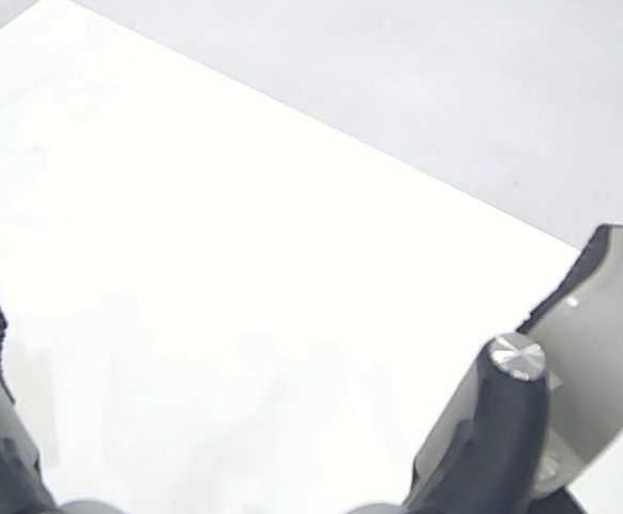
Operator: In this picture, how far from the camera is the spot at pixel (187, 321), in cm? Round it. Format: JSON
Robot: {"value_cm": 34}
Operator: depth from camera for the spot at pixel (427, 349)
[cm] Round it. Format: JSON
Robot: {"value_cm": 29}
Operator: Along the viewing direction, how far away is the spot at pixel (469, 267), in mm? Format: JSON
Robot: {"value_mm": 312}
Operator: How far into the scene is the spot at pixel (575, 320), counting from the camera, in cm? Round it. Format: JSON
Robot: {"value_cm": 9}
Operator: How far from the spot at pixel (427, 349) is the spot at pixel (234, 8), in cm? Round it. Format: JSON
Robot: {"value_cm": 162}
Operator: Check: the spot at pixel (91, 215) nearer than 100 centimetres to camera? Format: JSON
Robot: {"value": true}
